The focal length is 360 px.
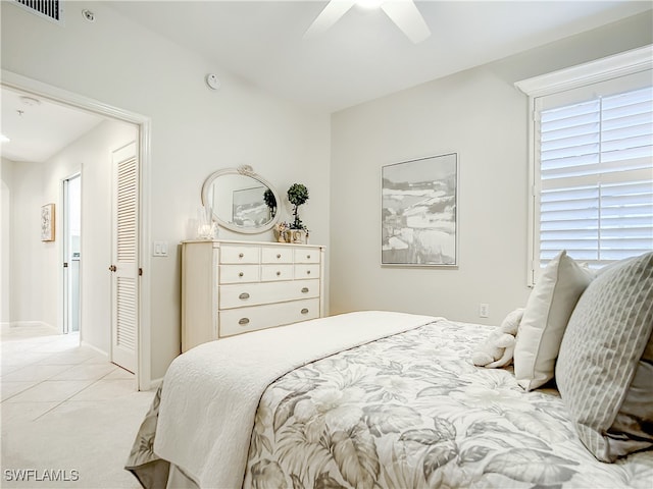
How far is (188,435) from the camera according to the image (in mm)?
1177

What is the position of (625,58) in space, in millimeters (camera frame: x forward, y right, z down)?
(2477, 2061, -1281)

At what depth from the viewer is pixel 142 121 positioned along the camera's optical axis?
2.71 meters

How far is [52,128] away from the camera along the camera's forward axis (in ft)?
13.8

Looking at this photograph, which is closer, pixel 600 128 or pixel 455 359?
pixel 455 359

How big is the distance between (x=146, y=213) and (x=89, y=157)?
7.23 ft

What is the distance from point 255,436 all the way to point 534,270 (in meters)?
2.65

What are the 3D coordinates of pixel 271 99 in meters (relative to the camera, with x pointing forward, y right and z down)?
(3.78, -0.57, -1.53)

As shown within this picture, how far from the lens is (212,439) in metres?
1.08

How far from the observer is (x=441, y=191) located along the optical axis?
338 centimetres

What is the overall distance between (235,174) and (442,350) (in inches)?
102

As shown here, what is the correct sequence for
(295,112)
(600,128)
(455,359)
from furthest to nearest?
(295,112), (600,128), (455,359)

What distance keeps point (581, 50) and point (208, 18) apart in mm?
2793

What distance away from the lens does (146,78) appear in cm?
275

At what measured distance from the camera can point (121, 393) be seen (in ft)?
8.78

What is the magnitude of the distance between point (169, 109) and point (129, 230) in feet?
3.90

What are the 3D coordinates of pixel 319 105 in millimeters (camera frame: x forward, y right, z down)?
(4102, -76, -1587)

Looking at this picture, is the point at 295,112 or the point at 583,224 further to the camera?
the point at 295,112

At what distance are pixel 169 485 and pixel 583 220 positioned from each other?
9.90 ft

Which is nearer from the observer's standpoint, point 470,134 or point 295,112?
point 470,134

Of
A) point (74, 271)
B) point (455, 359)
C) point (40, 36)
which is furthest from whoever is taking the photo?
point (74, 271)

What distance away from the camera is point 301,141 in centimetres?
411

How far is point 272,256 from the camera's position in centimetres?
308
